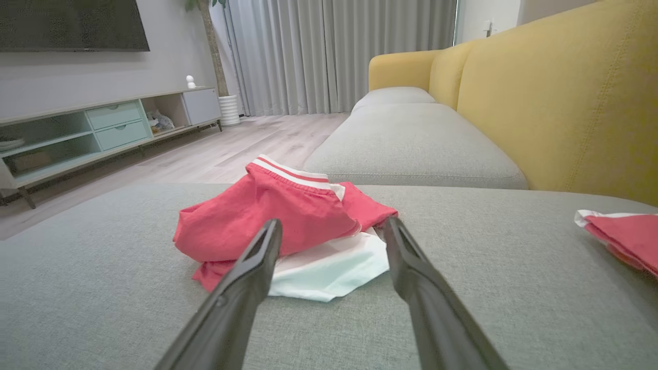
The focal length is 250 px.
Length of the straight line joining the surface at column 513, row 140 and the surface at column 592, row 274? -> 58.2 cm
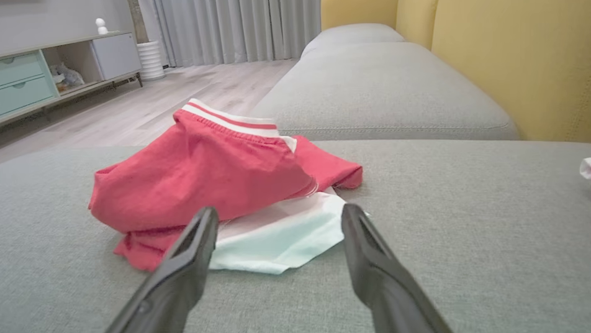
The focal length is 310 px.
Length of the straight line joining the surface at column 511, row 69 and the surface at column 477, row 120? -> 19.0 cm
